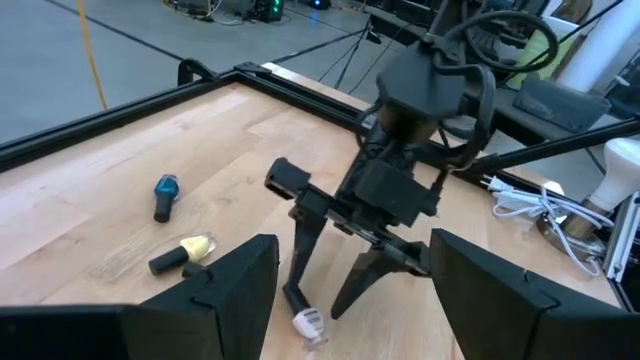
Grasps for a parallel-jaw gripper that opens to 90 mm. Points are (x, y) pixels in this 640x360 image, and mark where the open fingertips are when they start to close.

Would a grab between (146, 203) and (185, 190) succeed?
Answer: Yes

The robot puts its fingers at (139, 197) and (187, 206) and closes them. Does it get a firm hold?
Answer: Yes

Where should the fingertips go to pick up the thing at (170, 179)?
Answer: [[143, 196], [185, 202]]

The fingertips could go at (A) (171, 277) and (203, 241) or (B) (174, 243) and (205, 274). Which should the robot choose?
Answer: B

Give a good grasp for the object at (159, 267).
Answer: [[172, 243], [206, 274]]

